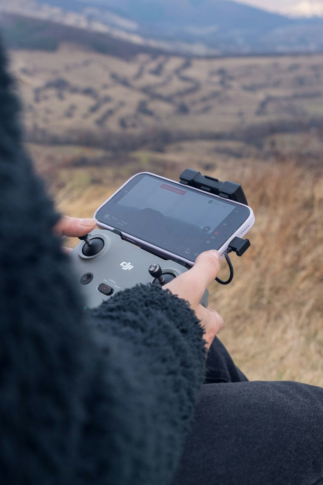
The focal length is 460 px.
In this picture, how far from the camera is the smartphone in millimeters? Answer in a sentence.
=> Its depth is about 453 mm.
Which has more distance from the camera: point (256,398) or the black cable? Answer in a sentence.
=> The black cable is the farther one.
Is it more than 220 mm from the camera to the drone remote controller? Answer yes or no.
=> yes
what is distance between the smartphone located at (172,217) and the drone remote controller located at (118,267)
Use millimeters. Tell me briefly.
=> Best guess: 78 mm.
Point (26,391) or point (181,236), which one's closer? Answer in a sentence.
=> It looks like point (26,391) is nearer.
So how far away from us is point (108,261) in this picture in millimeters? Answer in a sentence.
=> That's 424 mm.
